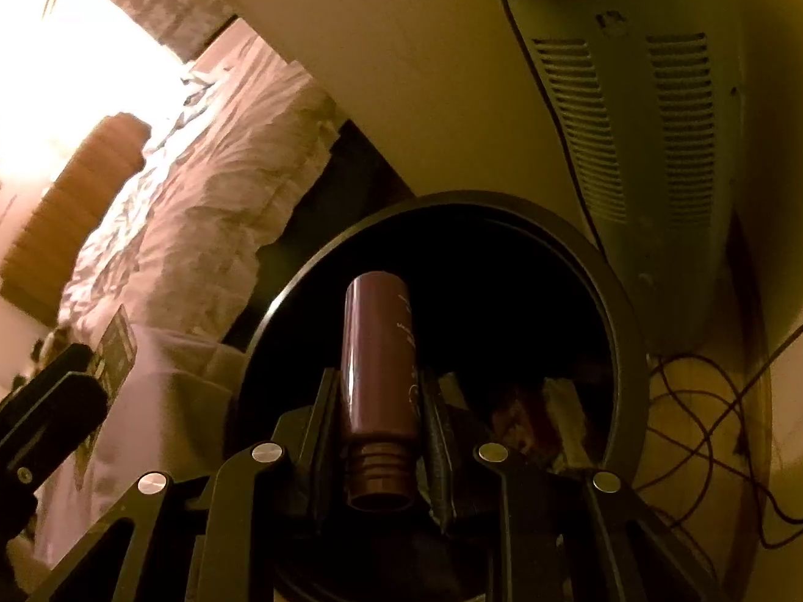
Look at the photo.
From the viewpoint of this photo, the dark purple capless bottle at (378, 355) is 11 cm away.
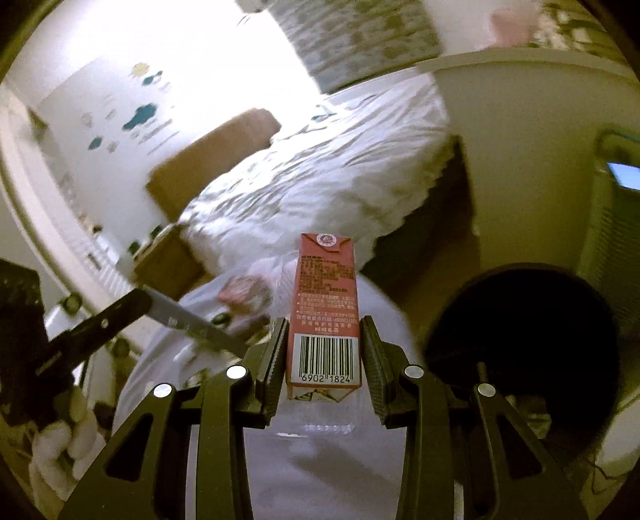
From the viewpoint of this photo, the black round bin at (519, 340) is 29 cm away.
